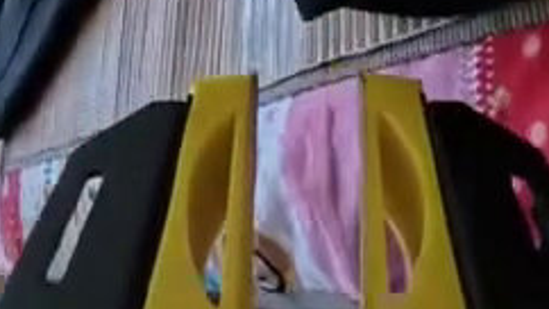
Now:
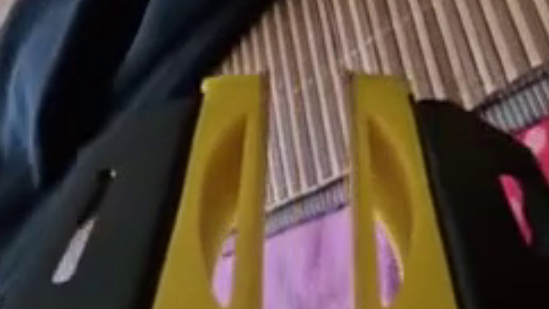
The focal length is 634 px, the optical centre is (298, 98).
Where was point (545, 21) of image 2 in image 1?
out of view
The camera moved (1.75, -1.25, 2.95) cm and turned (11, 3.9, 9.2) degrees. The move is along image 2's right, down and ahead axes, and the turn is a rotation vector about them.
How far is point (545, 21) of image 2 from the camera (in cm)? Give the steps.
In image 1: out of view, so can't triangulate
Depth: about 15.6 cm
